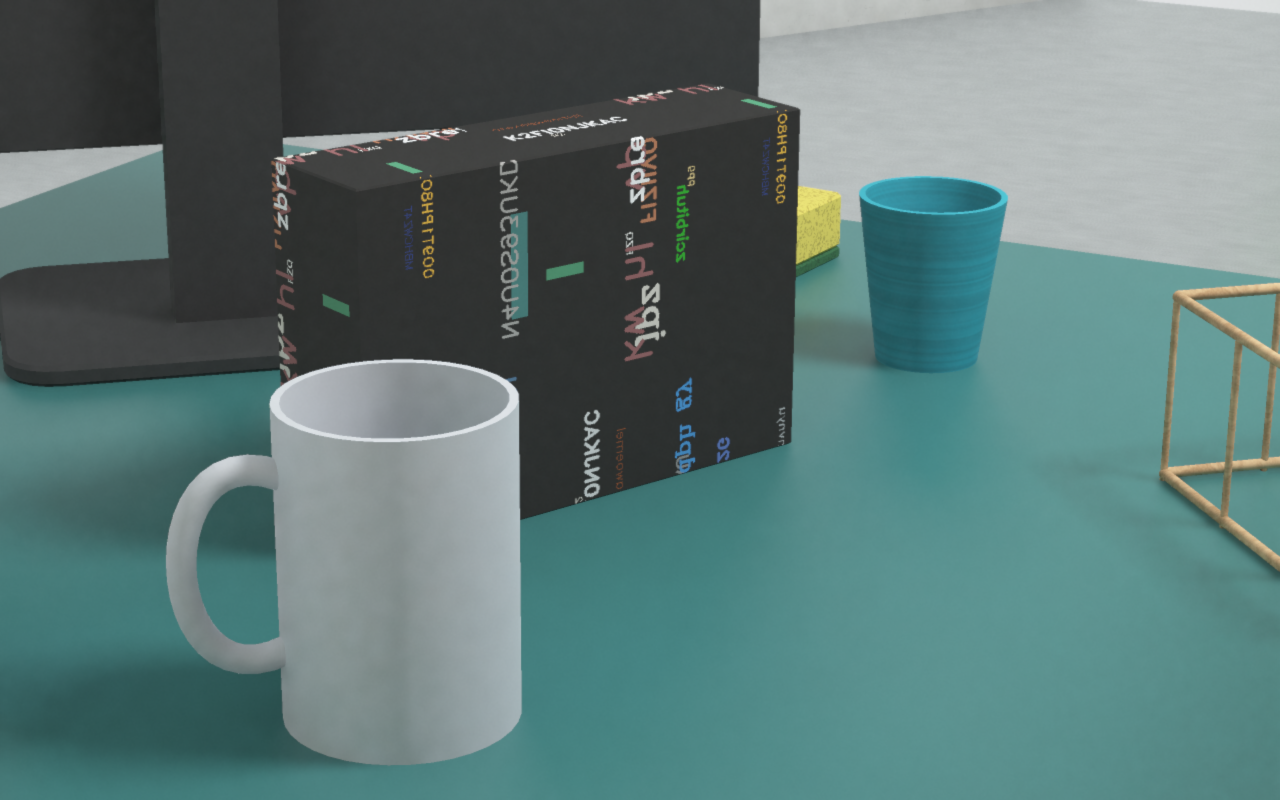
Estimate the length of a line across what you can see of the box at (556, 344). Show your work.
Actual span ≈ 15.9 cm
Endpoints: (517, 116), (584, 501)
Span in the image = √((584 − 517)² + (501 − 116)²) = 391 px
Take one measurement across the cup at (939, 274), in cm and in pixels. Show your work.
Actual span ≈ 5.9 cm
Endpoints: (867, 274), (993, 274)
Span in the image = 993 − 867 = 126 px
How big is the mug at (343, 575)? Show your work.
Actual span ≈ 13.3 cm
Endpoints: (341, 365), (345, 760)
Span in the image = √((345 − 341)² + (760 − 365)²) = 395 px
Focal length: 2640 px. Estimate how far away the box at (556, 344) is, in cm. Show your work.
Distance = focal length × actual span / span in the image = 2640 × 15.9 / 391 = 107.4 cm
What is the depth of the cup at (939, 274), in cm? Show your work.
Distance = focal length × actual span / span in the image = 2640 × 5.9 / 126 = 123.6 cm
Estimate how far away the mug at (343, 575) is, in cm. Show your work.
Distance = focal length × actual span / span in the image = 2640 × 13.3 / 395 = 88.9 cm
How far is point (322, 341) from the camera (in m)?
1.01
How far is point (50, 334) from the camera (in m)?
1.25
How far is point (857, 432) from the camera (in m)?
1.16
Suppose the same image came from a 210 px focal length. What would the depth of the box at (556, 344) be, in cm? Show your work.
Distance = focal length × actual span / span in the image = 210 × 15.9 / 391 = 8.5 cm
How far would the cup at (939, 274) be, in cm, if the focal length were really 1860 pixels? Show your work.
Distance = focal length × actual span / span in the image = 1860 × 5.9 / 126 = 87.1 cm
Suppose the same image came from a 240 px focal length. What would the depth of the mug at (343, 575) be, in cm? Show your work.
Distance = focal length × actual span / span in the image = 240 × 13.3 / 395 = 8.1 cm
